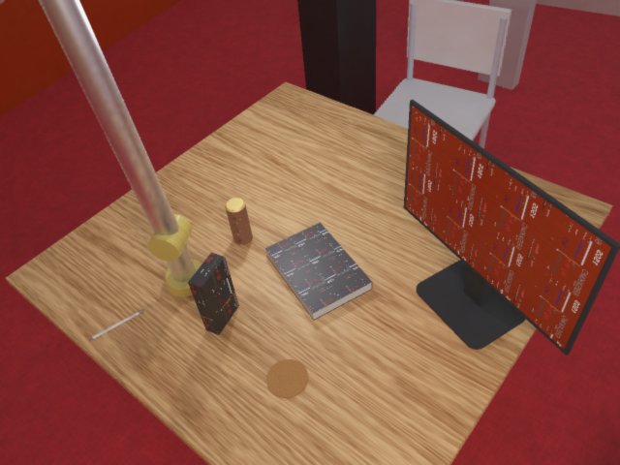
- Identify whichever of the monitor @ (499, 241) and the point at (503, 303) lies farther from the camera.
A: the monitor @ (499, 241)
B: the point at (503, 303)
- B: the point at (503, 303)
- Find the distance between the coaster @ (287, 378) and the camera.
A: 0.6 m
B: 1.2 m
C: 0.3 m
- B: 1.2 m
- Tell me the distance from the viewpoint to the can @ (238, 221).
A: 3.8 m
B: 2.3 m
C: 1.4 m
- C: 1.4 m
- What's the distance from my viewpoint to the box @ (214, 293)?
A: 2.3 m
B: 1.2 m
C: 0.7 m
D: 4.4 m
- B: 1.2 m
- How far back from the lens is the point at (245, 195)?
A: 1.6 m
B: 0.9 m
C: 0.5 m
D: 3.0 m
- A: 1.6 m
